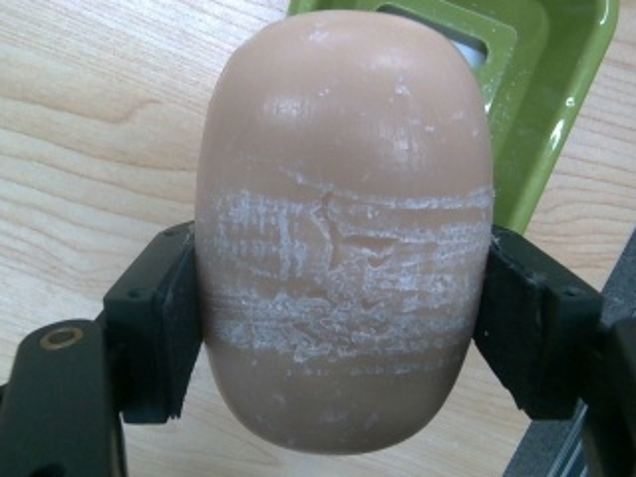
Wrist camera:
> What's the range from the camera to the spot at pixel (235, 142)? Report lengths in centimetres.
About 6.8 centimetres.
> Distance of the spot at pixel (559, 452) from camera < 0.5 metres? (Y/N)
N
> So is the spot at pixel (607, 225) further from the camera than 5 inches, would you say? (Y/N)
Y
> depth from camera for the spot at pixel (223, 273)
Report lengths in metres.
About 0.077 metres from the camera.
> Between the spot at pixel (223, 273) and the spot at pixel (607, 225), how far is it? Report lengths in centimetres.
It's about 16.8 centimetres.
